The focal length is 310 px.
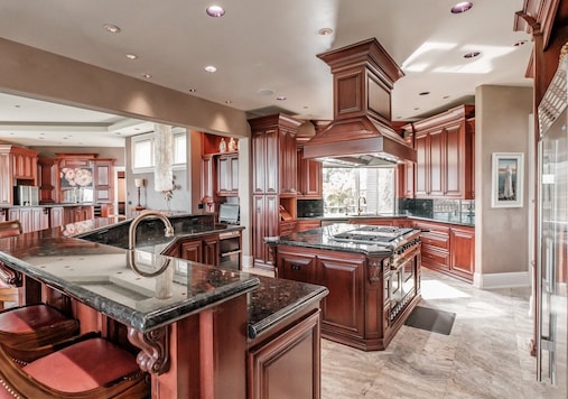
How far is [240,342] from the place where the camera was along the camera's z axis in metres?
1.07

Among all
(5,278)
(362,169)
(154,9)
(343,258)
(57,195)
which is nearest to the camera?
(5,278)

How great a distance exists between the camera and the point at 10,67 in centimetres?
278

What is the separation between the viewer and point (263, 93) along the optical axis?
4.70 metres

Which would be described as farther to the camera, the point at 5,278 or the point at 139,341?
the point at 5,278

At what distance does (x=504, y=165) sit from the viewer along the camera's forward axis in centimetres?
466

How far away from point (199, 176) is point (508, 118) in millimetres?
5808

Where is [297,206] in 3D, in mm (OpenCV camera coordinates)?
(278, 140, 6790)

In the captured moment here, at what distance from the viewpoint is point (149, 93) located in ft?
13.4

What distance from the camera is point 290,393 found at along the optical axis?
1404 mm

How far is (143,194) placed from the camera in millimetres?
8297

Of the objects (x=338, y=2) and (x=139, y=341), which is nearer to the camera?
(x=139, y=341)

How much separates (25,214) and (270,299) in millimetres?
9300

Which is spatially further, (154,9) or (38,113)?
(38,113)

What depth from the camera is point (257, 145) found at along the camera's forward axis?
5.83 metres

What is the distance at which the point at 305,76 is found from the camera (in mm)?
4022

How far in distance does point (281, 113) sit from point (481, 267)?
404 cm

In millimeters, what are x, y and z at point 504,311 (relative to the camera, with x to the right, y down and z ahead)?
(2616, 1312, 3910)

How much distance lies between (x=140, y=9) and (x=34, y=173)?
1010 centimetres

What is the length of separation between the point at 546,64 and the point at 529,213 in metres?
2.92

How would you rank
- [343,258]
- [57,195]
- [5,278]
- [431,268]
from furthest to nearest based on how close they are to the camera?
[57,195] → [431,268] → [343,258] → [5,278]

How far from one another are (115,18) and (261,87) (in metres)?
2.25

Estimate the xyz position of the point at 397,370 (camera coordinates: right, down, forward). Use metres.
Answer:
(0.91, 1.37, 2.64)
